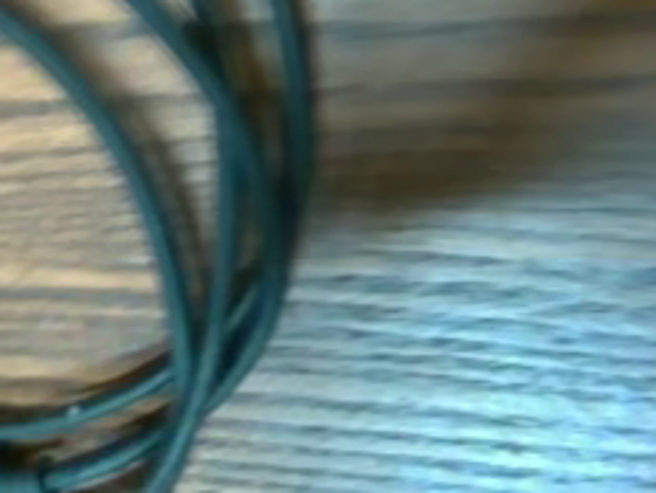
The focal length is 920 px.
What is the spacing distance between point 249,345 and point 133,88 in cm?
3.8

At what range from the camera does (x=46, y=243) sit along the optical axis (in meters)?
0.13

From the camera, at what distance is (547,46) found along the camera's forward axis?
10.2 cm

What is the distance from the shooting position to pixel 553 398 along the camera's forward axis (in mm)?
121

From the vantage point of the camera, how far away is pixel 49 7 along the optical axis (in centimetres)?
11.2

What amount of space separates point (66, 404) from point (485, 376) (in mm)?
65

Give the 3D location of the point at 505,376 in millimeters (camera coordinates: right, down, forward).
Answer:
(22, 16, 121)

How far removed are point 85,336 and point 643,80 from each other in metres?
0.08

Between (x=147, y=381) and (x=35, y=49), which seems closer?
(x=35, y=49)

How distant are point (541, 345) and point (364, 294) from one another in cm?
2.3

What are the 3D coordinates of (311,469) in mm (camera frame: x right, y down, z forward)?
(-3, 32, 135)

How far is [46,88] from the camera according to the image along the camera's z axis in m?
0.12

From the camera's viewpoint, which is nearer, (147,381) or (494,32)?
(494,32)

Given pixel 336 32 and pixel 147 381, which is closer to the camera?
pixel 336 32

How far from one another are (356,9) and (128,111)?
1.29 inches

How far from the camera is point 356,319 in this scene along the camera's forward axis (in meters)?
0.12

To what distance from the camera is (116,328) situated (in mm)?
132

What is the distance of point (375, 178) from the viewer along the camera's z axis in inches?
4.44

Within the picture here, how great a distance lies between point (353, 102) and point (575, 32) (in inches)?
1.00

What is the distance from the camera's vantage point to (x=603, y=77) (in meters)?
0.10

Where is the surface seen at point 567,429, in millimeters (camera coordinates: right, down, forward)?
(30, 23, 123)
